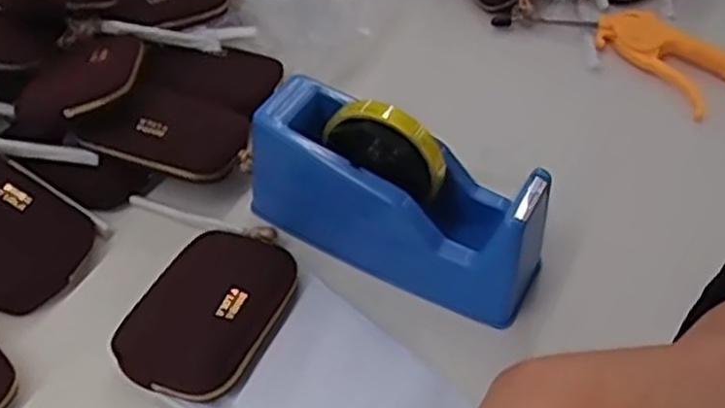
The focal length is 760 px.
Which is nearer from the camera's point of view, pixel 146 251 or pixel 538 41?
pixel 146 251

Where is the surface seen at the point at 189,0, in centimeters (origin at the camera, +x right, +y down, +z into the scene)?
(-14.9, -17.7, 66.6)

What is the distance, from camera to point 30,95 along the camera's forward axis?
55.5 centimetres

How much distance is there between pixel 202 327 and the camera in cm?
46.6

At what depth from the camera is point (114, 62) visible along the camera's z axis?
565 millimetres

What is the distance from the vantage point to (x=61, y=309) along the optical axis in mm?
507

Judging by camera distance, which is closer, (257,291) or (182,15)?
(257,291)

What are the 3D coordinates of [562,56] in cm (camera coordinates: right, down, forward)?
(18.8, -13.8, 70.3)

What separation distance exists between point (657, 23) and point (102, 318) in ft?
1.79

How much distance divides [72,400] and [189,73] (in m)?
0.28

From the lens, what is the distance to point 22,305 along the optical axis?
0.51 meters

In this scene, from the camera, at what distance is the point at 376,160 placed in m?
0.49

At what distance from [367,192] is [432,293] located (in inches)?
3.41

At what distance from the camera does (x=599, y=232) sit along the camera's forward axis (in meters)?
0.67

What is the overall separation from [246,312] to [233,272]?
0.108 ft

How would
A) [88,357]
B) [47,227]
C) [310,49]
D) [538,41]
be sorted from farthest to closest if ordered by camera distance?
[538,41], [310,49], [47,227], [88,357]

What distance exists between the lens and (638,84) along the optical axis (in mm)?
673

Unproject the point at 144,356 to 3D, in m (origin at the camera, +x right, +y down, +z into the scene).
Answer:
(-0.128, 0.089, 0.455)

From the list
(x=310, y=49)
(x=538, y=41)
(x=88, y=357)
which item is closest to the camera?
(x=88, y=357)

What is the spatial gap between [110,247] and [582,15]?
48.1 cm

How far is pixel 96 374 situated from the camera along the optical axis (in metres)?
0.47

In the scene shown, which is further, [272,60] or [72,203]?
[272,60]

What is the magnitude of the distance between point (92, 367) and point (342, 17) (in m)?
0.35
